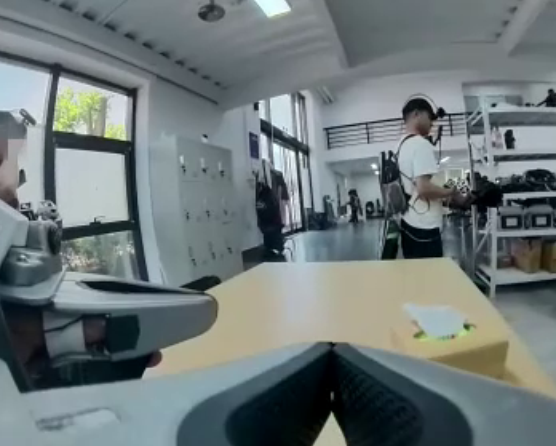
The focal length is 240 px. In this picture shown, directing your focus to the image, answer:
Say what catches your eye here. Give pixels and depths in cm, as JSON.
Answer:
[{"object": "box", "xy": [462, 344], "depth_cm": 24.7}]

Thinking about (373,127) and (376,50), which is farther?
(373,127)

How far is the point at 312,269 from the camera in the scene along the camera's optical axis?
44.17 inches

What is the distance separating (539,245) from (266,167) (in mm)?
3442

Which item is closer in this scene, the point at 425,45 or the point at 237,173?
the point at 425,45

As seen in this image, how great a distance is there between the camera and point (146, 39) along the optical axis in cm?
200.7

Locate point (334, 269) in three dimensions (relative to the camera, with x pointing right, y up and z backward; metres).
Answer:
(0.254, -0.214, -1.070)

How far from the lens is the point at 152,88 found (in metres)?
2.365

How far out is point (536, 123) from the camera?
159.7cm

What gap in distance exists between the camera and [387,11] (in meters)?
1.657

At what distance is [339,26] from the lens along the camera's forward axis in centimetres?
195.6

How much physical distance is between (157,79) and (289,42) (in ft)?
4.894

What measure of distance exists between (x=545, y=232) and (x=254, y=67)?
3685 mm

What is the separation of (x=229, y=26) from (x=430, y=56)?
220.2 cm

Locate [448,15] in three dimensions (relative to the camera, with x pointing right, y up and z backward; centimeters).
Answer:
(151.7, 205.9, -150.7)

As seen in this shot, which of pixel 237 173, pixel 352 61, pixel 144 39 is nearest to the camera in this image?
pixel 144 39

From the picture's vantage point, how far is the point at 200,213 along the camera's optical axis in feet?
8.005

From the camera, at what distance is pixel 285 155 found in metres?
4.830
